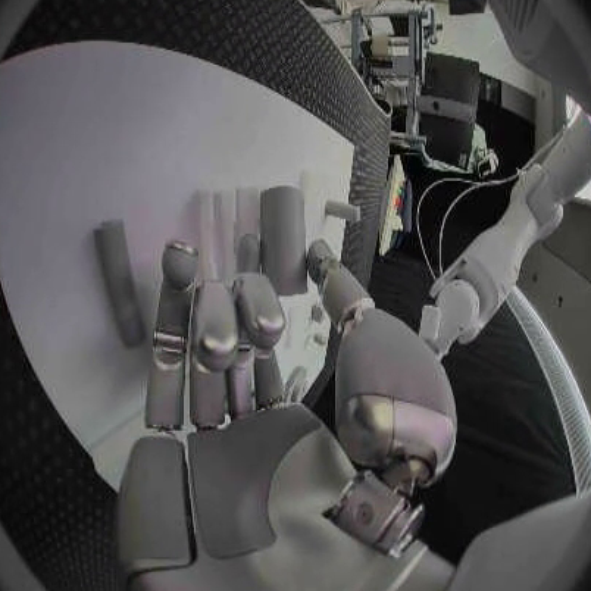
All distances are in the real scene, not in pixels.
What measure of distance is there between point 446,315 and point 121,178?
404mm

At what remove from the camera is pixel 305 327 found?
302 millimetres

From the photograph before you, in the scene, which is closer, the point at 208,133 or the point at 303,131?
the point at 208,133

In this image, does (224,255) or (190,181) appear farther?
(224,255)

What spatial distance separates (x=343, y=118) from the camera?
0.242m

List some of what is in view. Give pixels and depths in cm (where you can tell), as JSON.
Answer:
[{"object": "cylinder", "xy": [284, 234]}, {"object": "board", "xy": [72, 146]}, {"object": "grey bar", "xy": [119, 283], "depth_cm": 7.0}]

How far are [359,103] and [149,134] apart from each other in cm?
34.7

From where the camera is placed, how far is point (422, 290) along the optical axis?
1.323 meters

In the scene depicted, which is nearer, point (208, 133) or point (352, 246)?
point (208, 133)

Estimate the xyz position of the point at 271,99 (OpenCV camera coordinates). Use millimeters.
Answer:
(-18, -127, 128)

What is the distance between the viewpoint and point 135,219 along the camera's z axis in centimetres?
8.0

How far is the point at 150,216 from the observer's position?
8.6cm

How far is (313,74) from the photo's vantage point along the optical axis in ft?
0.541

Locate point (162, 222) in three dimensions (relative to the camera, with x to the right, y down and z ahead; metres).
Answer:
(-0.075, -0.033, 0.093)

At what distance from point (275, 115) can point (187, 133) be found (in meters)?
0.081

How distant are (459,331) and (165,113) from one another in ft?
1.330

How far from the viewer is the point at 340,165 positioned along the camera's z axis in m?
0.262

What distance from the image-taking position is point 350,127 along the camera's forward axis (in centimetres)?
27.0
